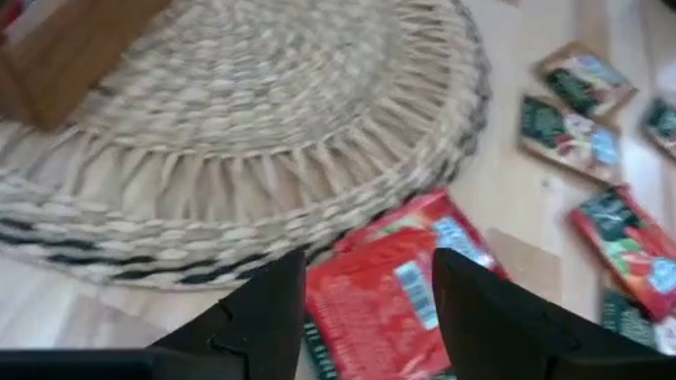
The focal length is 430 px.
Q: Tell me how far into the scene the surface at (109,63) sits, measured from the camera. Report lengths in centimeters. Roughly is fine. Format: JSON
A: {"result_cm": 22}
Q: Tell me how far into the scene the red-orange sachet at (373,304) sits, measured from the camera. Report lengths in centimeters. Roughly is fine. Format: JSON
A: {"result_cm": 19}
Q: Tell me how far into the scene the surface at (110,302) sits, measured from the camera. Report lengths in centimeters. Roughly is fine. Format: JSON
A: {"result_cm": 17}
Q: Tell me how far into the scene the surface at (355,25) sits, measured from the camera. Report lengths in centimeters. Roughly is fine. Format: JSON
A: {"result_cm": 29}
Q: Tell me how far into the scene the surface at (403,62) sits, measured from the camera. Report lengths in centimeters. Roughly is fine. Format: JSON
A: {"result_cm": 29}
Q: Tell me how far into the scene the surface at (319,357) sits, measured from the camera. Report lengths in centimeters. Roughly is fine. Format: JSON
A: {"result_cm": 17}
